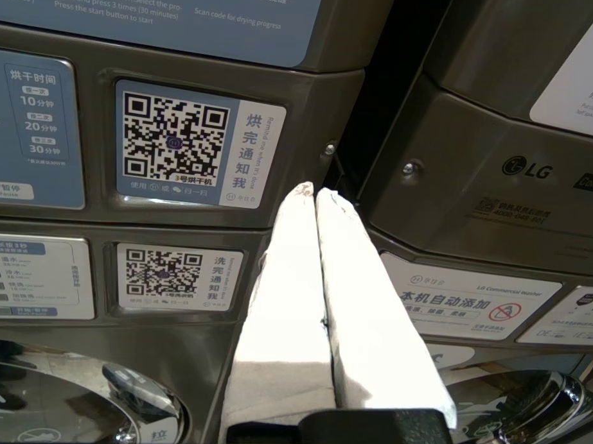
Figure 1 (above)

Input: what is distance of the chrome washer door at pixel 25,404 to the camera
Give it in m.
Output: 0.507 m
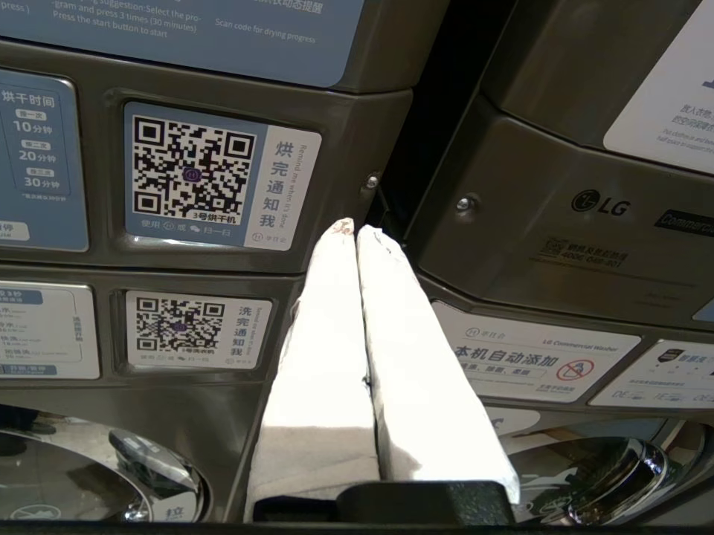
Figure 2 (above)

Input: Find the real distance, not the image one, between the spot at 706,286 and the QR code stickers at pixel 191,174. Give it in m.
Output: 0.378 m
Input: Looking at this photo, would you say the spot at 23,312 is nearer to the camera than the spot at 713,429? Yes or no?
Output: yes
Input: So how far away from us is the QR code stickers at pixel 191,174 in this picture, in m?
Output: 0.258 m
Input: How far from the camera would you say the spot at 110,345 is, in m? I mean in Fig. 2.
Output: 0.340 m
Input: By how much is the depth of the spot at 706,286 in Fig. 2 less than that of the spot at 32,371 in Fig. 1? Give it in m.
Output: 0.060 m
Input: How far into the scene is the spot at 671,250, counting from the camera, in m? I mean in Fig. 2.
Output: 0.357 m
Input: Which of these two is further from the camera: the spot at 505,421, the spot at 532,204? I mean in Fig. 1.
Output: the spot at 505,421
